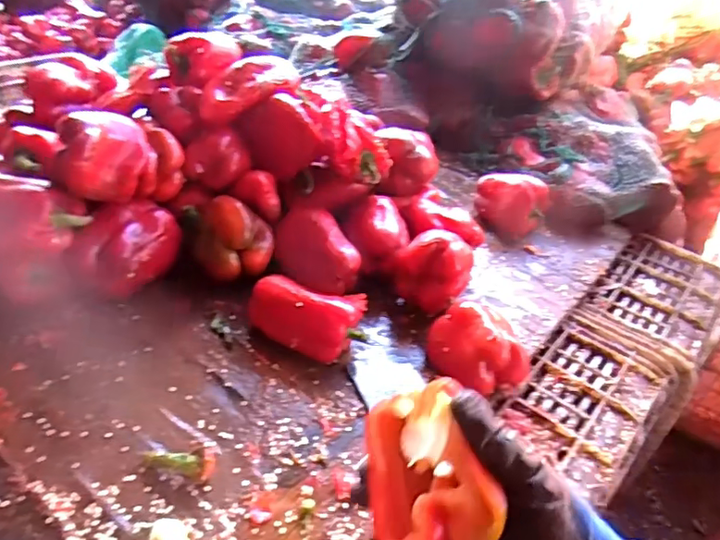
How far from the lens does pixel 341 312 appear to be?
0.597 meters

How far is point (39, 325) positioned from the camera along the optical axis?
62.3 cm

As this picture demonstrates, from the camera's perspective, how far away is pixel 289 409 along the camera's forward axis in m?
0.568

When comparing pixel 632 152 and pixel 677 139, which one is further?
pixel 677 139

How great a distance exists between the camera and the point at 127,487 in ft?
1.585

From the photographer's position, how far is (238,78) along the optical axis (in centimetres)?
72.1

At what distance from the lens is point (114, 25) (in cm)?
231.7

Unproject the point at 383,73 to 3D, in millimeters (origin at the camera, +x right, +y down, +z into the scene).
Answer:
(45, -376, 1077)

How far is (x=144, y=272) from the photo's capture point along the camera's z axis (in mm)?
672

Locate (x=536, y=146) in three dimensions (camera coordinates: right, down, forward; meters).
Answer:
(0.318, -0.223, 1.016)

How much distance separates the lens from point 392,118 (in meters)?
1.076

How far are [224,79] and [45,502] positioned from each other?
0.511 meters

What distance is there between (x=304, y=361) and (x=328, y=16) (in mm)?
1300

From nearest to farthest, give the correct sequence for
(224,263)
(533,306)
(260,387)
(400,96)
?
(260,387)
(224,263)
(533,306)
(400,96)

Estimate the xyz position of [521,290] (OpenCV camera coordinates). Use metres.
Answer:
(0.220, 0.028, 0.767)

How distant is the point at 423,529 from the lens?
31.9 centimetres

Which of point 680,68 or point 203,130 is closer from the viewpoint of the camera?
point 203,130

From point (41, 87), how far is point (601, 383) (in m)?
0.785

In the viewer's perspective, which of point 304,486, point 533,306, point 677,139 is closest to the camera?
point 304,486

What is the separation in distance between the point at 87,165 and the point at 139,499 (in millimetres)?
336

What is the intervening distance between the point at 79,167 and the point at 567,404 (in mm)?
594

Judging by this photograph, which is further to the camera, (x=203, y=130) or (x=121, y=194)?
(x=203, y=130)

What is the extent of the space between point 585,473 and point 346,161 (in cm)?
44.1
